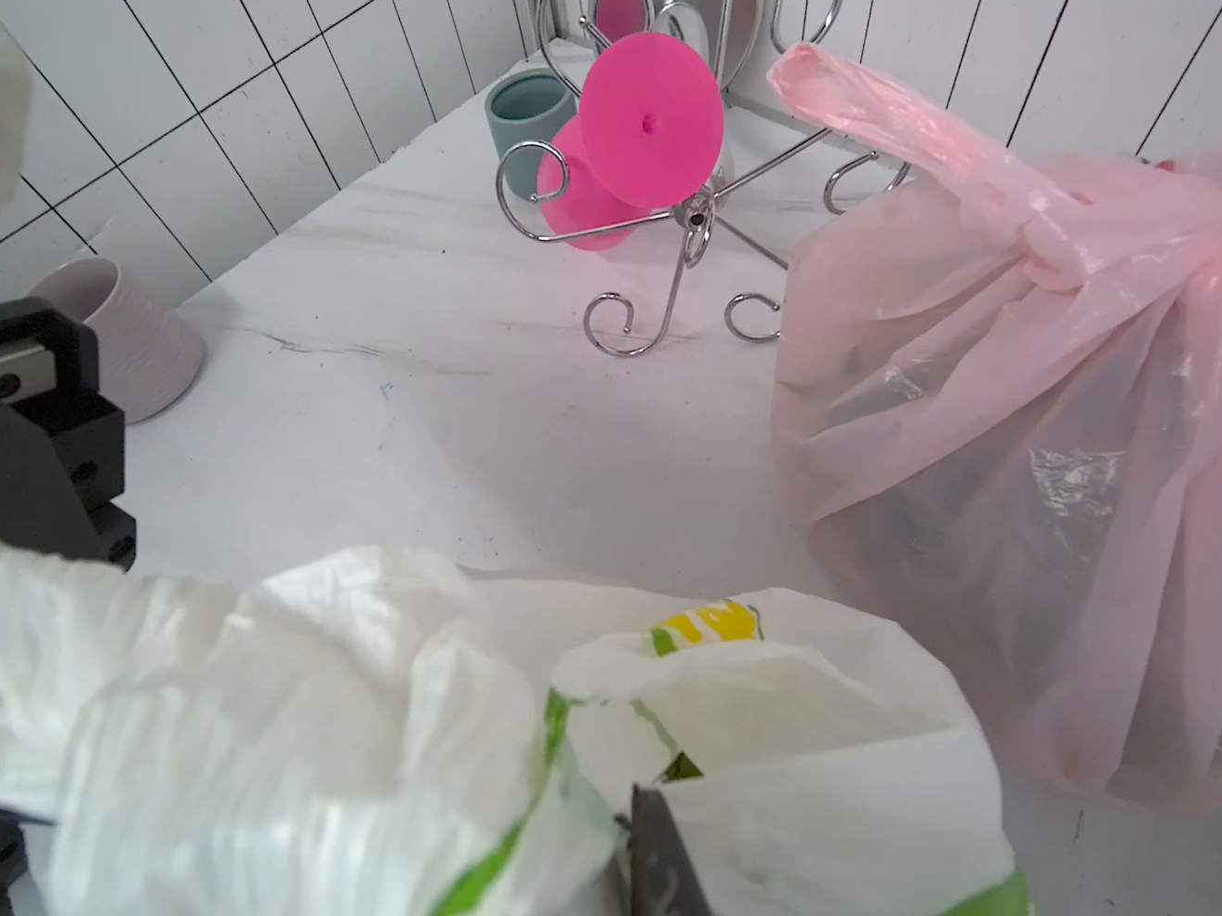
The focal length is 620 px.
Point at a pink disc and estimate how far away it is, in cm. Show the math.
Position in the image: (650, 102)
Edges: (582, 137), (722, 102)
Span in the image = √((722 - 582)² + (137 - 102)²) = 144 px
Real span ≈ 7.4 cm
Distance = focal length · real span / span in the image = 620 · 7.4 / 144 = 31.9 cm
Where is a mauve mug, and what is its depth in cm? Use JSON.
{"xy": [148, 347], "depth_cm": 49.1}
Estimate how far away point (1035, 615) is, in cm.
23.3
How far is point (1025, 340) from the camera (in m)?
0.206
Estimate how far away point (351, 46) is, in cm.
62.4
